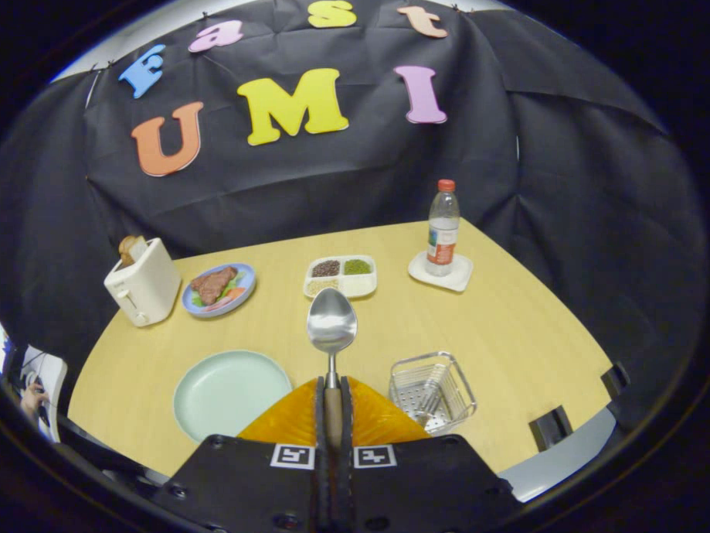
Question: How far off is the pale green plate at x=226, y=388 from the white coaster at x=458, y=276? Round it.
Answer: 0.52 m

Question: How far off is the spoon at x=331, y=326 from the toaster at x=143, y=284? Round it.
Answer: 0.50 m

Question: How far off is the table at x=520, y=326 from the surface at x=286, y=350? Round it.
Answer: 0.43 m

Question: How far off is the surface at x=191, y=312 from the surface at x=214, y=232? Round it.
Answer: 0.51 m

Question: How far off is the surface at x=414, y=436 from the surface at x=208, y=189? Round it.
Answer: 0.98 m

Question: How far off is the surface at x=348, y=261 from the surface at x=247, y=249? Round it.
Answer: 0.37 m

